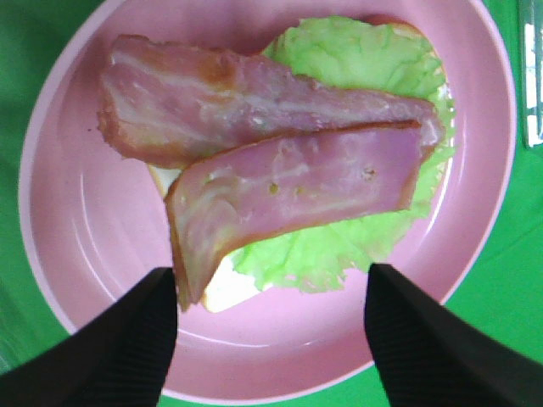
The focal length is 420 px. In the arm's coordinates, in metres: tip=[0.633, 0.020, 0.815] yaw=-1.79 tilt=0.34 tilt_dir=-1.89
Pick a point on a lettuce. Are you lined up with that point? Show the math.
Lettuce: pixel (342, 51)
Spot straight below the gripper: (239, 242)
Gap right in the image ≈ 0.046 m
Gap up in the image ≈ 0.062 m
Image right, in the arm's axes = (cos(yaw), sin(yaw)) = (cos(-1.79), sin(-1.79)) = (-0.217, -0.976)
Image up, in the arm's axes = (-sin(yaw), cos(yaw)) = (0.976, -0.217)
Move = gap right × image right + gap up × image up = 0.046 × (-0.217, -0.976) + 0.062 × (0.976, -0.217) = (0.051, -0.058) m
New position = tip + move = (0.633, 0.020) + (0.051, -0.058) = (0.684, -0.038) m
Distance to move = √(0.051² + (-0.058)²) = 0.077 m
Lined up (within 0.02 m)? 0.077 ≥ 0.02, so no
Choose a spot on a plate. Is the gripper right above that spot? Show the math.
Plate: pixel (95, 228)
Spot straight below the gripper: (239, 242)
Gap right in the image ≈ -0.049 m
Gap up in the image ≈ -0.007 m (measured in the arm's xy plane; from this camera angle, the point appears above the landing spot)
Image right, in the arm's axes = (cos(yaw), sin(yaw)) = (cos(-1.79), sin(-1.79)) = (-0.217, -0.976)
Image up, in the arm's axes = (-sin(yaw), cos(yaw)) = (0.976, -0.217)
Move = gap right × image right + gap up × image up = -0.049 × (-0.217, -0.976) + (-0.007) × (0.976, -0.217) = (0.004, 0.049) m
New position = tip + move = (0.633, 0.020) + (0.004, 0.049) = (0.637, 0.069) m
Distance to move = √(0.004² + 0.049²) = 0.049 m
Lined up (within 0.02 m)? 0.049 ≥ 0.02, so no
